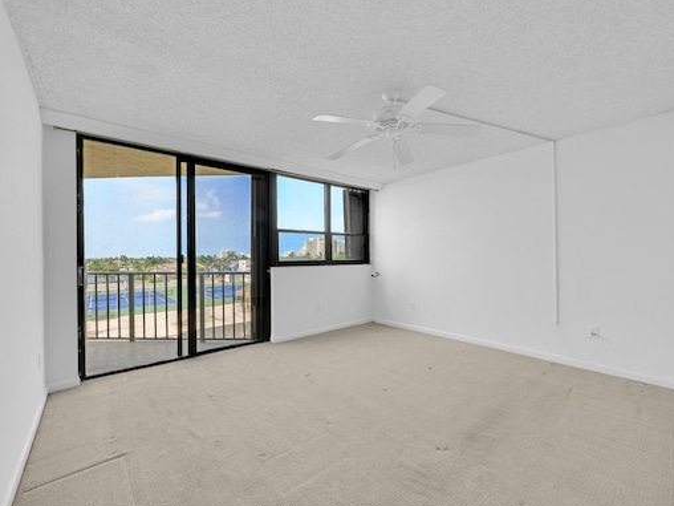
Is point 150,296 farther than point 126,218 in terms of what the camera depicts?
Yes

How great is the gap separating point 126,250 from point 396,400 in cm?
312

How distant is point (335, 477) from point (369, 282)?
4.10 m

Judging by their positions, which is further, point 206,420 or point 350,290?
point 350,290

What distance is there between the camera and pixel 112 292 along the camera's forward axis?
172 inches

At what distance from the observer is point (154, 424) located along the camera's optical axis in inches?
98.2

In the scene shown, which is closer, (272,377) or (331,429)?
(331,429)

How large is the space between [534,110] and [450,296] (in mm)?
2588

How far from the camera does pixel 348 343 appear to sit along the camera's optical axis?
4444mm

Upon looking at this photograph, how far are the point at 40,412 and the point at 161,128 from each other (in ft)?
8.26

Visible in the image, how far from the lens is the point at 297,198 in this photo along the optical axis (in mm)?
5040

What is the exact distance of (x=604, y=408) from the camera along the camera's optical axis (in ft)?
7.72

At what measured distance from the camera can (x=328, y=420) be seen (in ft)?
7.94

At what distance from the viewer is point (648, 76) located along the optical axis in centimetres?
210

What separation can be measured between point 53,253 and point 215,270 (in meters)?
1.47

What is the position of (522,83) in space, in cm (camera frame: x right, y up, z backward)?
(133, 121, -227)

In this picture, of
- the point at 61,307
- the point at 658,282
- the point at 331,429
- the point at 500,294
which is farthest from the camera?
the point at 500,294

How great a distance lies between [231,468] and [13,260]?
64.8 inches

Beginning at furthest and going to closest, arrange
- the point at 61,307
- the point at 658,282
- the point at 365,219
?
the point at 365,219 > the point at 61,307 > the point at 658,282

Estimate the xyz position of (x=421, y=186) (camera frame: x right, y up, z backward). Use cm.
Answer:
(130, 100, -497)

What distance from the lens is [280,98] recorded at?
269cm

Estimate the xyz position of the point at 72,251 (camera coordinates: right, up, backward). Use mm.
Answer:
(-2344, 12, -3306)

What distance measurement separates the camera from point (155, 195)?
3.91m
